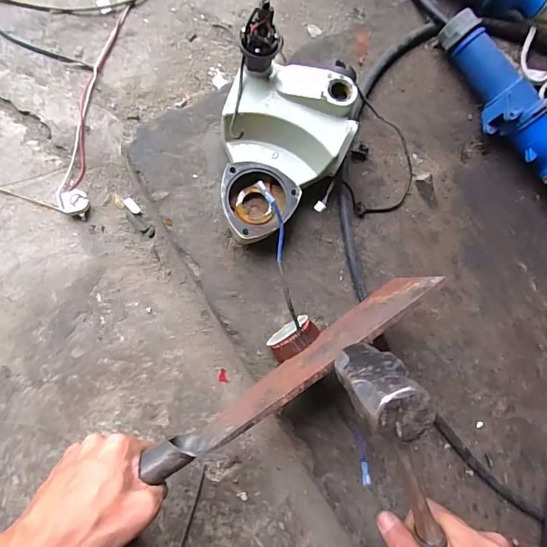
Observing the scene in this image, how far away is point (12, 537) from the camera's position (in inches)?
9.74

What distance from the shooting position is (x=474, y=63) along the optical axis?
0.50m

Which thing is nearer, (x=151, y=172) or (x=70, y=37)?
(x=151, y=172)

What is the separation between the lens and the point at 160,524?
0.43 metres

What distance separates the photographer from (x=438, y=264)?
488 millimetres

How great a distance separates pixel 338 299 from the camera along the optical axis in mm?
454

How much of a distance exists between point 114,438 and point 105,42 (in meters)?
0.45

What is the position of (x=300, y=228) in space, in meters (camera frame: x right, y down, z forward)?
(0.029, -0.051, 0.453)

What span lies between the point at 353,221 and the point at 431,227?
0.10 meters

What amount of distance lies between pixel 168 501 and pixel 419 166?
1.640 ft

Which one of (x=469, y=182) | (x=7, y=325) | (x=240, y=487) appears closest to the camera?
(x=7, y=325)

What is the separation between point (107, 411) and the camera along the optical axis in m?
0.42

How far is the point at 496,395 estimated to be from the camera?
1.615 feet

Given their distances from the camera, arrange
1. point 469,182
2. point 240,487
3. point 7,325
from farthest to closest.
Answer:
point 469,182 > point 240,487 > point 7,325

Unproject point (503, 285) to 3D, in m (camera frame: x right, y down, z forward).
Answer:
(0.290, 0.017, 0.516)

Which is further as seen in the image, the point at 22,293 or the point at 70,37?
the point at 70,37

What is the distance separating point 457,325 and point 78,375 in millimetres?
452

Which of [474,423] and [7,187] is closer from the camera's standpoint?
[7,187]

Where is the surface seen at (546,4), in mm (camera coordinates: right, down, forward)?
(332, -327, 524)

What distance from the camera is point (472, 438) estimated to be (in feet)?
1.56

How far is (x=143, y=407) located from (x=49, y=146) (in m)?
0.32

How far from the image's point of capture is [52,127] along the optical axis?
1.448ft

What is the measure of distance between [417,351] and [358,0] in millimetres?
481
